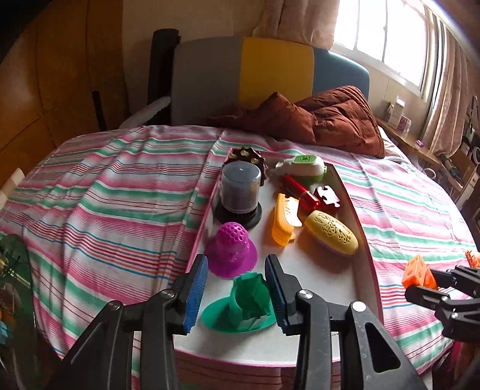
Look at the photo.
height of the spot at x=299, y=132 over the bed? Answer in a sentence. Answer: Its height is 31 millimeters.
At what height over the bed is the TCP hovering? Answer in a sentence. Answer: The drop is 63 millimeters.
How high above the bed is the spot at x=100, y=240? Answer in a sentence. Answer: It's 0 millimeters up.
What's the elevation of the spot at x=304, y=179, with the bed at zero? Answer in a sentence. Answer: Its height is 29 millimeters.
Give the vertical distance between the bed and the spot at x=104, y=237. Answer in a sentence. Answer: Its height is 0 millimeters.
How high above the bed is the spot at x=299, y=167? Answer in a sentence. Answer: Its height is 42 millimeters.
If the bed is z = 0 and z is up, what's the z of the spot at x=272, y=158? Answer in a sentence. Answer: Its height is 25 millimeters.
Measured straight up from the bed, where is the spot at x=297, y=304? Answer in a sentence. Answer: It's 100 millimeters up.
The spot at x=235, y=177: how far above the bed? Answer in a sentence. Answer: It's 68 millimeters up.
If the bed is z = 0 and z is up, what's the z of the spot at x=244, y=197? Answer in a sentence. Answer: Its height is 48 millimeters.
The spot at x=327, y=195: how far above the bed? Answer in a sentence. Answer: Its height is 20 millimeters.
